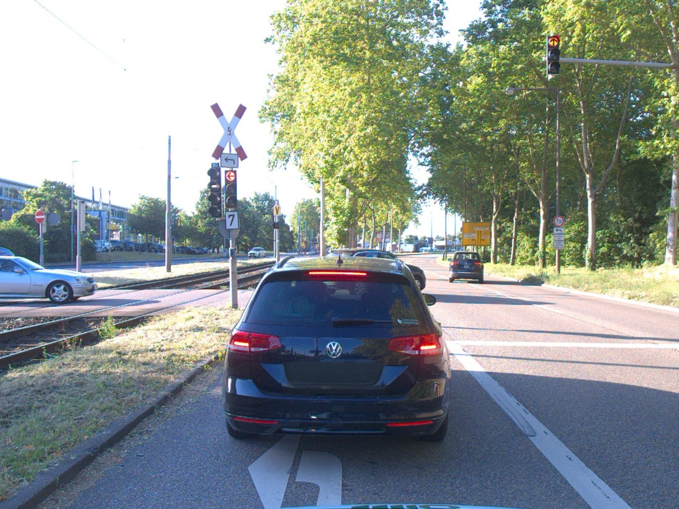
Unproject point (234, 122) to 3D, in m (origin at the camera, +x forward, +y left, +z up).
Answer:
(15.55, 2.37, 2.84)

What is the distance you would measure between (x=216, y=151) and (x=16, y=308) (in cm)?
740

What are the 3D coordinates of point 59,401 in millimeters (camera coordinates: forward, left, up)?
(6453, 2579, -1298)

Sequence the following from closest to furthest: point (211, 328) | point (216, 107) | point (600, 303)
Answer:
point (211, 328), point (216, 107), point (600, 303)

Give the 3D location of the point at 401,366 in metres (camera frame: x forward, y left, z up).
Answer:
(4.72, -0.43, -0.74)

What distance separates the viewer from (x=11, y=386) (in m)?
7.32

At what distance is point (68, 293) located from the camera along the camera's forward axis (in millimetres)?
19689

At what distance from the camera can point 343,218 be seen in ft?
134

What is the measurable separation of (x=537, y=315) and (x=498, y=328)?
3.32 metres

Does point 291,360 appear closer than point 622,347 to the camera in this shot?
Yes

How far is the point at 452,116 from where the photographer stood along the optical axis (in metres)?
54.6

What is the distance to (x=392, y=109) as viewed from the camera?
35.8 m

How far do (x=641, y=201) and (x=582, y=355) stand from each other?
43254 millimetres

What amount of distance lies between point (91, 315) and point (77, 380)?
8973 millimetres

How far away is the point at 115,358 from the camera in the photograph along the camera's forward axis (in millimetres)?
8467

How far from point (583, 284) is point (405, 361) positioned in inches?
1026

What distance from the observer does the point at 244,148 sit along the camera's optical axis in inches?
617

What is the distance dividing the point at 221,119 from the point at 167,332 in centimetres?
564

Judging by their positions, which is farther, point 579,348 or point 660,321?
point 660,321

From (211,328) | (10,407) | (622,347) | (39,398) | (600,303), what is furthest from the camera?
(600,303)

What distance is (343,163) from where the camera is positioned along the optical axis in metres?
41.9

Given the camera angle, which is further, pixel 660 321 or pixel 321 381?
pixel 660 321

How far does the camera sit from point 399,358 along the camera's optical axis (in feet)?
15.4
